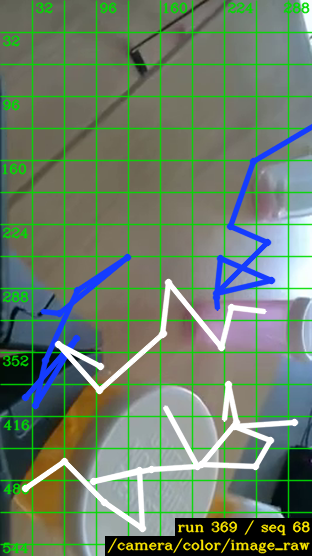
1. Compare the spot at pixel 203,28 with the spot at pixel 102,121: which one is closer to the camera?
The spot at pixel 102,121
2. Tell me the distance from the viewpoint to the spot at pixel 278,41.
Roughly 27.2 cm
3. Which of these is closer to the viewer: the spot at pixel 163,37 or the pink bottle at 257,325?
The pink bottle at 257,325
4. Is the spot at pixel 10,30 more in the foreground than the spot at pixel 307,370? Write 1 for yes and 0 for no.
1
